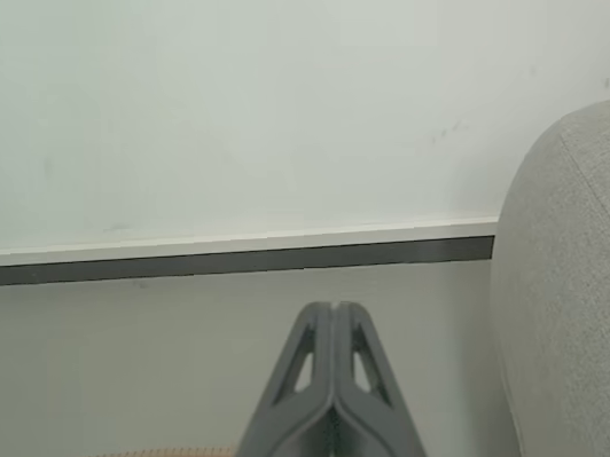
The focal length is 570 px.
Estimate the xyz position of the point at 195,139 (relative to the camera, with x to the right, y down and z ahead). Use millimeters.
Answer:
(-148, -120, 785)

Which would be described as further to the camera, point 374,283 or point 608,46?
point 374,283

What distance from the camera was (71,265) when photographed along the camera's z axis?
0.926 m

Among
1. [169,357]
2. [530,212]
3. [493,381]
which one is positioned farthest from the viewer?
[169,357]

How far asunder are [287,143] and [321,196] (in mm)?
91

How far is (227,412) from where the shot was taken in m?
0.665

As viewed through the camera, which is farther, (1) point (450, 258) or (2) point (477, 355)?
(1) point (450, 258)

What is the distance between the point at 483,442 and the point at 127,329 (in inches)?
20.57

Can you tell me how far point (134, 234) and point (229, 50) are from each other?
331 mm

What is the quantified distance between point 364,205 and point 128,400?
1.344 feet

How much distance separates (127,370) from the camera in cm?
75.6

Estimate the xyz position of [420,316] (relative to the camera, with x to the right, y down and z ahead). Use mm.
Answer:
(156, 120, 754)

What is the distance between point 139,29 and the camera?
0.716 metres

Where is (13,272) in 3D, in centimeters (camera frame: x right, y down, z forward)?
(-48.2, 7.3, 95.0)

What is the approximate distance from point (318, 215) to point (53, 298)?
454mm

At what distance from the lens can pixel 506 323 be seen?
47.9 cm

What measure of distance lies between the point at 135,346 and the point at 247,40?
435 mm

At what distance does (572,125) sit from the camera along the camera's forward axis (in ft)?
1.444

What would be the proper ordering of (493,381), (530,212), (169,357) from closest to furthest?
(530,212), (493,381), (169,357)

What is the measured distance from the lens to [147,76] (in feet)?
2.444

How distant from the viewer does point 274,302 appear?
32.47 inches

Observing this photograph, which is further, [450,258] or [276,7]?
[450,258]

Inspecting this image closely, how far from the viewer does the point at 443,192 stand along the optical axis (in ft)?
2.567
